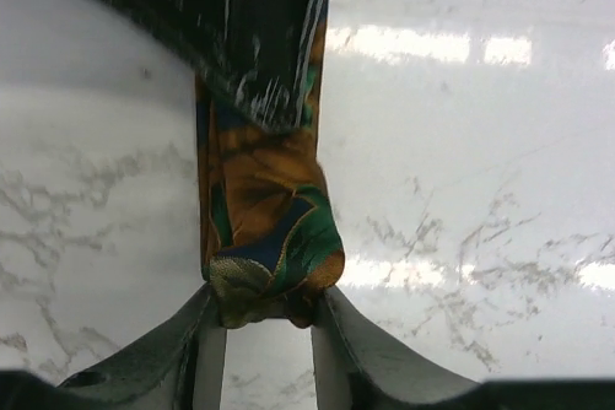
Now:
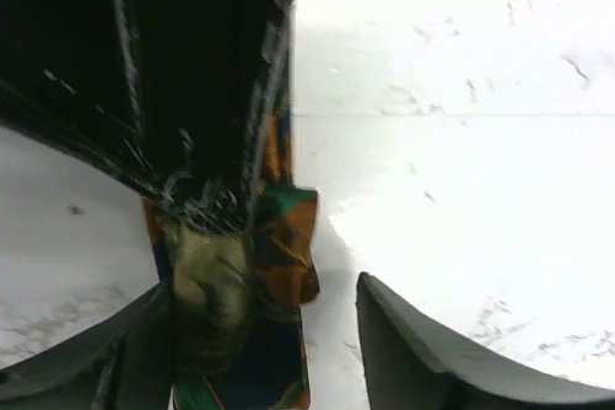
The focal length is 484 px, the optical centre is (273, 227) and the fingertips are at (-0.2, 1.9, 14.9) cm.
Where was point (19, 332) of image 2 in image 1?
[85, 180]
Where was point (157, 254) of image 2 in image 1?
[199, 121]
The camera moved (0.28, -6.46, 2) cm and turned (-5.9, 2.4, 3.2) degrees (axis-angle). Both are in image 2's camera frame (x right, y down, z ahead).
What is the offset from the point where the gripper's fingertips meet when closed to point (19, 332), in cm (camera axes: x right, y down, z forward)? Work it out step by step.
Match in image 1: (85, 180)
Lens distortion: small
Corrected for the turn = (85, 180) rotated by (5.9, -2.4, -3.2) degrees = (54, 139)
Disparity in y = 139 - 332 = -193 px
Pixels from centre = 139 - 227 = -88 px
Depth = (focal length * move down - pixels from centre * move ahead) / disparity = (484 * (-6.46) - (-88) * 2) / (-193) = (-3126.64 - (-176)) / (-193) = -2950.64 / (-193) = 15.3 cm
Right of the camera = (x - centre x) * depth / focal length = (19 - 273) * 15.3 / 484 = -8.0 cm
Down from the camera = (y - centre y) * depth / focal length = (332 - 227) * 15.3 / 484 = 3.3 cm
From the fingertips = (right, down, depth) - fingertips = (-8.0, 3.3, 15.3) - (-0.2, 1.9, 14.9) = (-7.8, 1.4, 0.4) cm
Would closing now pinch that exact spot? no
